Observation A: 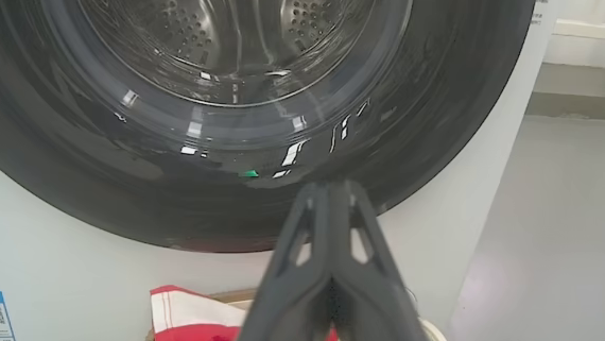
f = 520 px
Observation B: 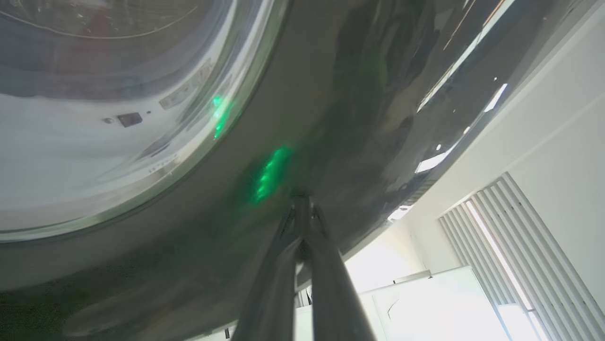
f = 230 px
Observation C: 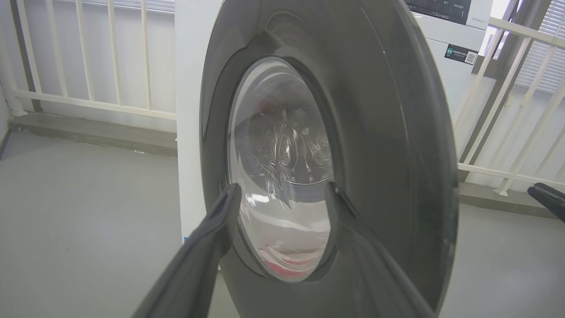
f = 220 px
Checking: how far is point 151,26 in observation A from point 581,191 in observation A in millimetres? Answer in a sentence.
Measured point to point, point 151,26 in observation A and point 581,191 in observation A are 955 mm apart.
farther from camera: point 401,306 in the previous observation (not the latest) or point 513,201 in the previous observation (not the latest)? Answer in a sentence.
Looking at point 401,306 in the previous observation (not the latest) and point 513,201 in the previous observation (not the latest), the one further back is point 513,201 in the previous observation (not the latest).
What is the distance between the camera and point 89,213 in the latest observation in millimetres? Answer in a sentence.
Along the camera's viewing axis, point 89,213 in the latest observation is 800 mm out.
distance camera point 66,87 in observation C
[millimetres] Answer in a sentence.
The z-distance from the camera to point 66,87 in observation C is 1247 mm.
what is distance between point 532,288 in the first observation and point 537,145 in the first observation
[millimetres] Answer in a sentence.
Measured in 3D, the distance from point 532,288 in the first observation to point 537,145 in the first observation is 546 mm.
